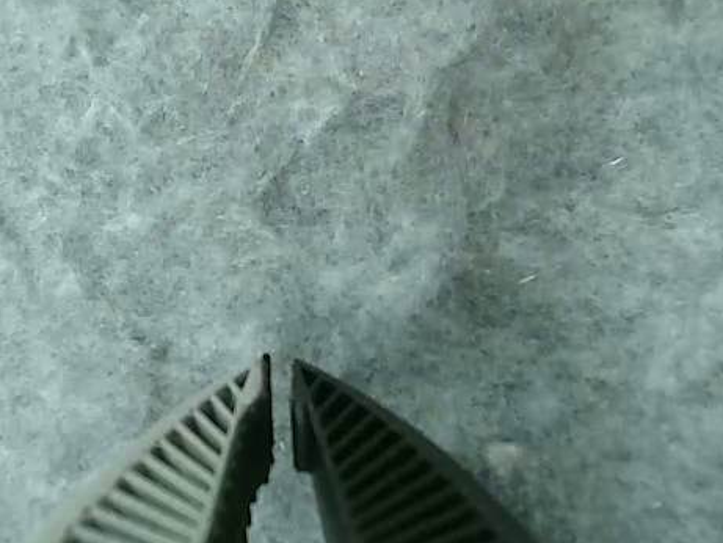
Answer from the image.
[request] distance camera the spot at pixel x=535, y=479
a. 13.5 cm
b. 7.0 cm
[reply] a. 13.5 cm
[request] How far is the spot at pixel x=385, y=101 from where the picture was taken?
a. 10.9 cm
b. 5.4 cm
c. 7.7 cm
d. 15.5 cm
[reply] d. 15.5 cm
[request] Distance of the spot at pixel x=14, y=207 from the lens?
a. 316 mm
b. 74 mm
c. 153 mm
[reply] c. 153 mm
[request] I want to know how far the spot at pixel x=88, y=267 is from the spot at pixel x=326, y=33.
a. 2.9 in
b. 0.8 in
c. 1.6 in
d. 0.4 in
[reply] a. 2.9 in
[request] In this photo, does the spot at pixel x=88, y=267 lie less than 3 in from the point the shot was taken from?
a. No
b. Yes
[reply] a. No
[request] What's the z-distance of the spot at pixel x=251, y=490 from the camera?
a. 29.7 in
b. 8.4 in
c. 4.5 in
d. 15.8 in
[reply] c. 4.5 in
